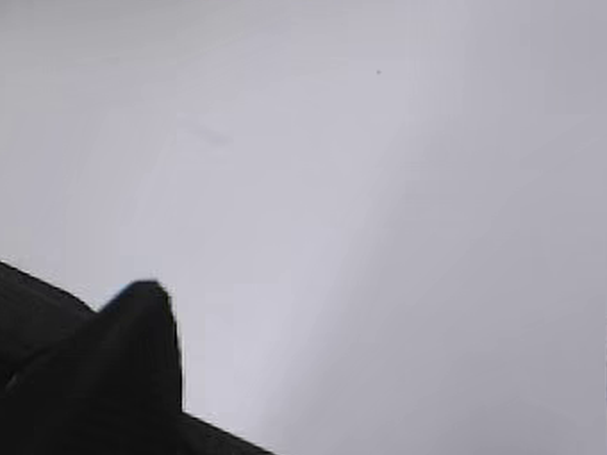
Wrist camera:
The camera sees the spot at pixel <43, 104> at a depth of 0.425 meters.
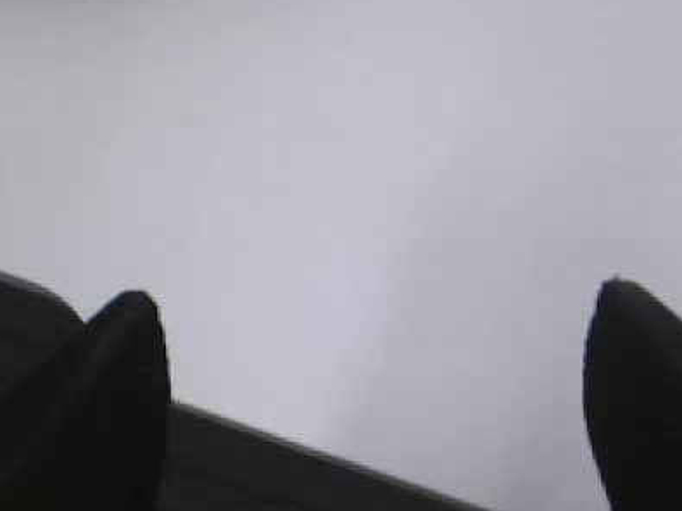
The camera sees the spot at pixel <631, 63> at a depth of 0.388 meters.
